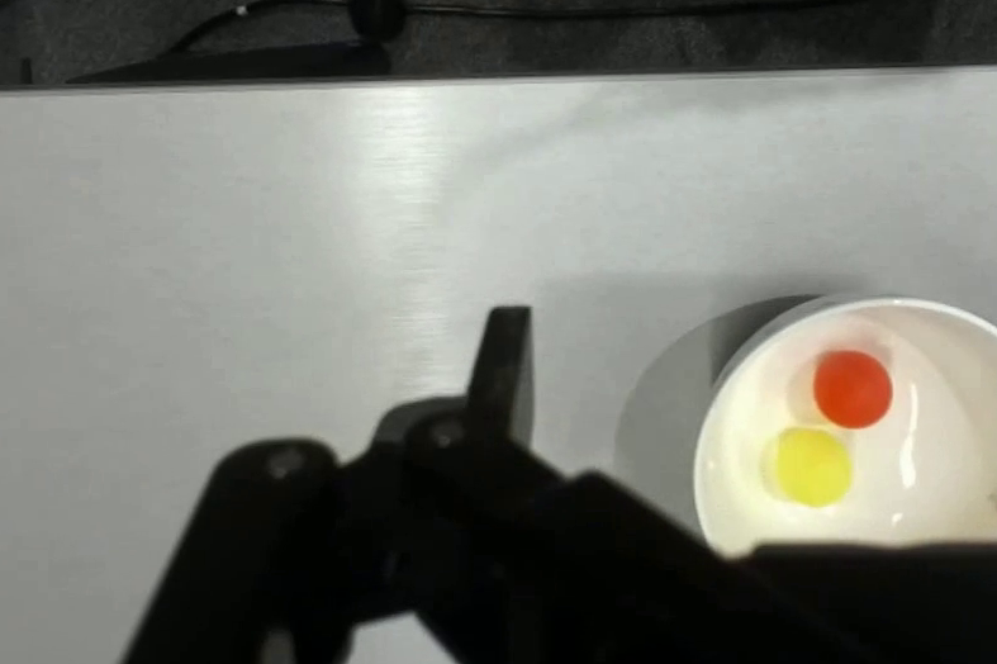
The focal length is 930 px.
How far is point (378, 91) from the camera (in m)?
0.479
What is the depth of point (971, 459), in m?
0.497
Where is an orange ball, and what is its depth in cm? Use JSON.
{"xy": [851, 375], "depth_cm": 47.8}
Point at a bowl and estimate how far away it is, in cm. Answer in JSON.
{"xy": [953, 460], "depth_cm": 50.4}
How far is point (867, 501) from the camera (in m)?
0.515
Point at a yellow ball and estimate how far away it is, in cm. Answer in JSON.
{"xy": [812, 470], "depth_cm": 49.2}
